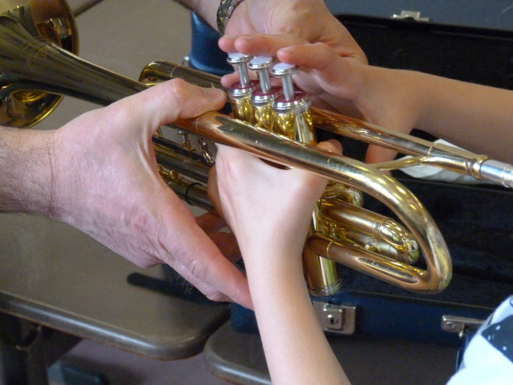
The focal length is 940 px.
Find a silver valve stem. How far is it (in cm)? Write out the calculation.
Pixel: (285, 78)
Edge pixels: (282, 62), (290, 100)
Span in the image = sqrt((290 - 282)^2 + (100 - 62)^2) = 39 px
Actual span: about 2.4 cm
Distance = focal length * actual span / span in the image = 940 * 2.4 / 39 = 57.8 cm
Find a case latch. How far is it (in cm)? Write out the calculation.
Pixel: (336, 317)
Edge pixels: (313, 307), (354, 325)
Span in the image = sqrt((354 - 313)^2 + (325 - 307)^2) = 45 px
Actual span: about 3.5 cm
Distance = focal length * actual span / span in the image = 940 * 3.5 / 45 = 73.1 cm
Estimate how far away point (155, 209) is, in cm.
62.3
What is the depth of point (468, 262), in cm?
78.2
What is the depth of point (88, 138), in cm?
63.7
